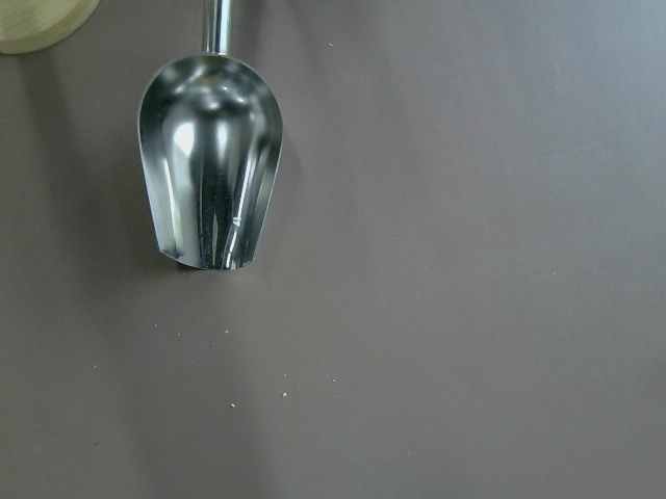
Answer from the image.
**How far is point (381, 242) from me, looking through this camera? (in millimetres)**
about 364 millimetres

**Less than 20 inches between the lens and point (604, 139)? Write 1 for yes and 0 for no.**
1

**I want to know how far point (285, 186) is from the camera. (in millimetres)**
about 365 millimetres

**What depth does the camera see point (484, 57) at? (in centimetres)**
about 36.6 centimetres

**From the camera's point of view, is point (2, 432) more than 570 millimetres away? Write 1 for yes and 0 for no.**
0

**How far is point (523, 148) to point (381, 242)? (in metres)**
about 0.131 metres

